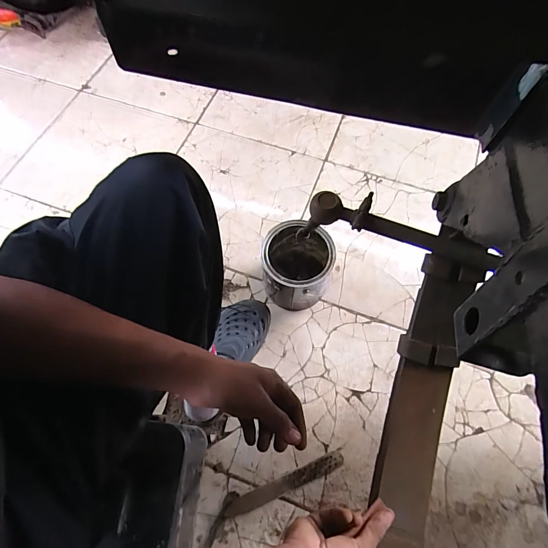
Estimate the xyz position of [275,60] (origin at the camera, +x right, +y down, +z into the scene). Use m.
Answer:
(0.001, -0.189, 0.308)

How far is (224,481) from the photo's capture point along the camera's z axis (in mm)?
662

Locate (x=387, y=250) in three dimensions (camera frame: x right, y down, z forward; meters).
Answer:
(0.280, -0.059, 0.855)

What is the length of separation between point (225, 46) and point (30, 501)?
47.1 centimetres

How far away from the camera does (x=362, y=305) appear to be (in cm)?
80.4

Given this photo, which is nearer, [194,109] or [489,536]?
[489,536]

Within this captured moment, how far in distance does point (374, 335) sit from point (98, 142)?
902 millimetres

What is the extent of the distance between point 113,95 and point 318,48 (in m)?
1.010

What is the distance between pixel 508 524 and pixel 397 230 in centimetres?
60.8

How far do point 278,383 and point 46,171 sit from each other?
1.058 m

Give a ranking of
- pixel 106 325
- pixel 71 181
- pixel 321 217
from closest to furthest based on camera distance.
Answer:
1. pixel 106 325
2. pixel 321 217
3. pixel 71 181

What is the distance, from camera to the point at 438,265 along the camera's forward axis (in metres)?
0.434

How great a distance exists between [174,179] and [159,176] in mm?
17

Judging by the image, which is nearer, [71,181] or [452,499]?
[452,499]

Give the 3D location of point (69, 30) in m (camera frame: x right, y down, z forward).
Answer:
(-0.691, -0.822, 1.177)

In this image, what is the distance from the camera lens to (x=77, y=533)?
372mm

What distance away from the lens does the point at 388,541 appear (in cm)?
42.0

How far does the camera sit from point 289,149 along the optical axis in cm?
99.9

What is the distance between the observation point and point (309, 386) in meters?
0.744

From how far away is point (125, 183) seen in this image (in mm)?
388

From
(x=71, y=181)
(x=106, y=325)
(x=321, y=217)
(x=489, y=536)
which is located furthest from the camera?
(x=71, y=181)

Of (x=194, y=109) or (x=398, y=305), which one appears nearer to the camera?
(x=398, y=305)

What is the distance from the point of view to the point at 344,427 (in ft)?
2.311
